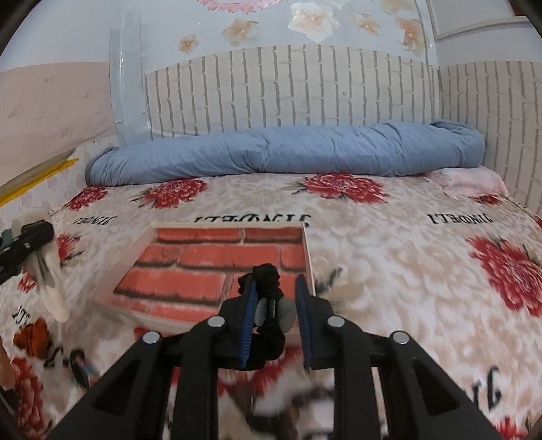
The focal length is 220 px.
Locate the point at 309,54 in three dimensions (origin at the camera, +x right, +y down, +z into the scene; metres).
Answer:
(0.201, -0.891, 0.902)

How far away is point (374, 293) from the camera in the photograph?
27.5 centimetres

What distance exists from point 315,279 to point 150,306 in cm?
25.6

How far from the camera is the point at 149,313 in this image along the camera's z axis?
0.841 ft

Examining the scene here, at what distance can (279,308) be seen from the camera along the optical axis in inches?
4.22

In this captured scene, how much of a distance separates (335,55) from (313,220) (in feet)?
3.323

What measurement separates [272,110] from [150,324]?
1134 mm

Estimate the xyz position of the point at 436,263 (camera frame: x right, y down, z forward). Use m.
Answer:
(0.297, 0.077, 0.300)

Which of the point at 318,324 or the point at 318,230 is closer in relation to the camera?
the point at 318,324

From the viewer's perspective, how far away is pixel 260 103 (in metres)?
1.065

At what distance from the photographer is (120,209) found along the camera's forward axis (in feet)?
2.011

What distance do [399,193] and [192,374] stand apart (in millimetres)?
705

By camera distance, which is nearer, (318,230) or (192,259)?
(192,259)

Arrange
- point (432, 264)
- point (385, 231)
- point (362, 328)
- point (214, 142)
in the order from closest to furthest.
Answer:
point (362, 328)
point (432, 264)
point (385, 231)
point (214, 142)

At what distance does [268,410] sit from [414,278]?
0.931ft

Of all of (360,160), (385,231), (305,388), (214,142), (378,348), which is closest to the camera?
(378,348)

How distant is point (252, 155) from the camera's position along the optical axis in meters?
0.776

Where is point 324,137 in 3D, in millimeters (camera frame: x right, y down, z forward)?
(210, -322, 788)

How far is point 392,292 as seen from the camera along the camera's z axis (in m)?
0.267

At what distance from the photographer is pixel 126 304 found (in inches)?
10.45

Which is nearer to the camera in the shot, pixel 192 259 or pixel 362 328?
pixel 362 328

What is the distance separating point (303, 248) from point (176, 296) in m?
0.232

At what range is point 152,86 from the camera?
40.07 inches
